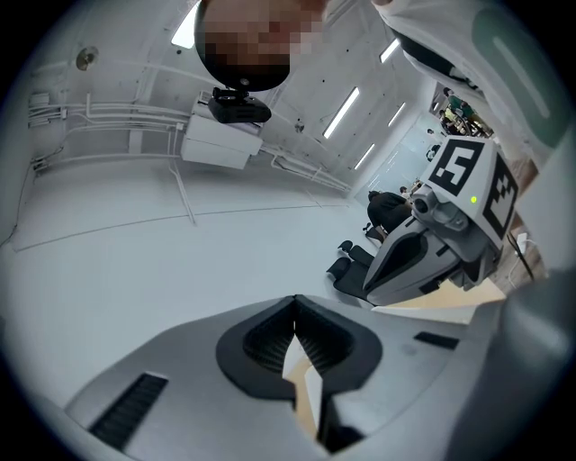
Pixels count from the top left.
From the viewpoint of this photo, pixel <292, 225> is 190.0 cm away.
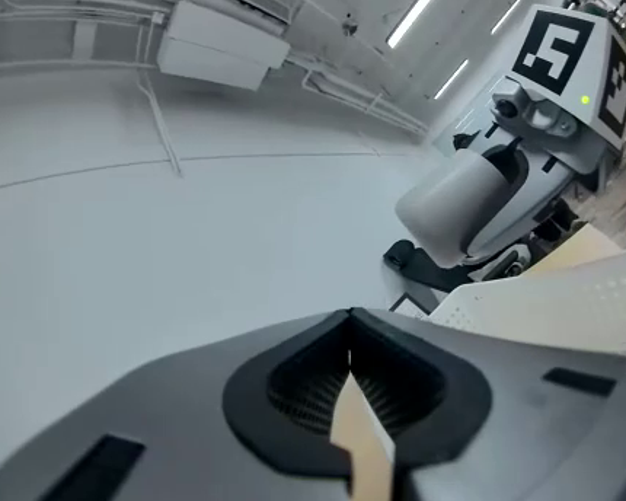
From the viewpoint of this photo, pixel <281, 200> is 140.2 cm away.
